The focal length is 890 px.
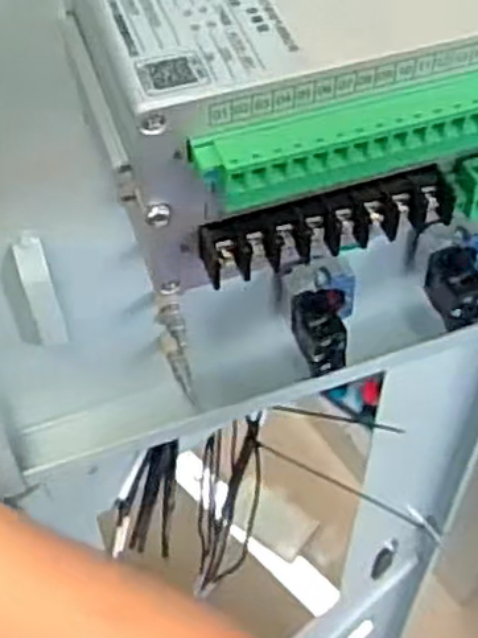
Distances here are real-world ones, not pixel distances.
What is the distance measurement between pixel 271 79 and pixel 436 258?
8.18 inches

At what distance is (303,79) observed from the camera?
0.197 meters

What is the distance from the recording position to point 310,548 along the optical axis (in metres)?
2.205

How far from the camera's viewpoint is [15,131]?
27.5 centimetres

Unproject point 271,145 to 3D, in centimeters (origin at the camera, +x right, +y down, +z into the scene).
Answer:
(0.7, -3.9, 19.7)

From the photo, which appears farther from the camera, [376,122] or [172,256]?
[172,256]

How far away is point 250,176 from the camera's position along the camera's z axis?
19.9 cm

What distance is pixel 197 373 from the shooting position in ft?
1.375

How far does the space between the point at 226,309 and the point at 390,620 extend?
5.186 feet

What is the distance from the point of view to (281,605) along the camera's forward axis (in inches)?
75.87

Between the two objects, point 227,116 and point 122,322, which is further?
point 122,322

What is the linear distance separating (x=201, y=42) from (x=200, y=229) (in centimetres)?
4.8

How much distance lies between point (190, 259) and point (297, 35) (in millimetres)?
65

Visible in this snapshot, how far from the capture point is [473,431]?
3.454ft

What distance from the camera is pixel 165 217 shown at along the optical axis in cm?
21.6

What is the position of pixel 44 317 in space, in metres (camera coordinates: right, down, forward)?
(-0.074, -0.001, 0.342)

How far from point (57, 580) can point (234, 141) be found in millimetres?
167

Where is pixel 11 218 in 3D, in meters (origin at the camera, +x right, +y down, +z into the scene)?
(-0.079, -0.035, 0.307)

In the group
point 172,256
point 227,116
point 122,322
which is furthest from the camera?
point 122,322

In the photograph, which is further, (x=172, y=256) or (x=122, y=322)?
(x=122, y=322)

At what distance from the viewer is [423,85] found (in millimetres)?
205

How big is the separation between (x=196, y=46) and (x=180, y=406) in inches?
10.00

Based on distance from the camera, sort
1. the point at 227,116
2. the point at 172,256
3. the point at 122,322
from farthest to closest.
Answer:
the point at 122,322, the point at 172,256, the point at 227,116
